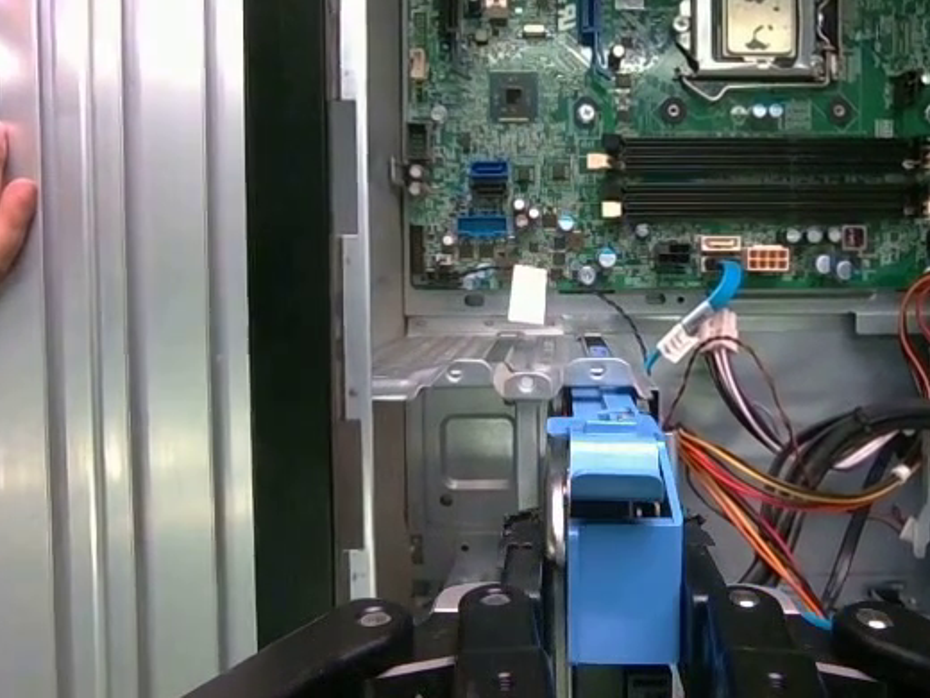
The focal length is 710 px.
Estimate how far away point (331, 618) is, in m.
0.10
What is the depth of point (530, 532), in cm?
14.1
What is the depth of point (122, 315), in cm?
33.6
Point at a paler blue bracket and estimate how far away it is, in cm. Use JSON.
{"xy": [623, 559], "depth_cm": 12.5}
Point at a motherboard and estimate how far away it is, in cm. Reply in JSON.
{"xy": [678, 45], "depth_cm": 31.5}
